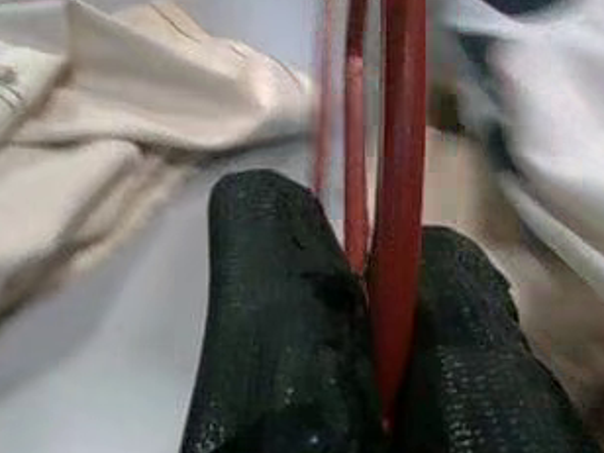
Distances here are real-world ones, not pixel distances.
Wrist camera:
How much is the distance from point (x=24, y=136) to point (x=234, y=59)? roughly 13.6 centimeters
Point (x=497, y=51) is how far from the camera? roughly 23.3 centimeters
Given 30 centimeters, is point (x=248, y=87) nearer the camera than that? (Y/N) N
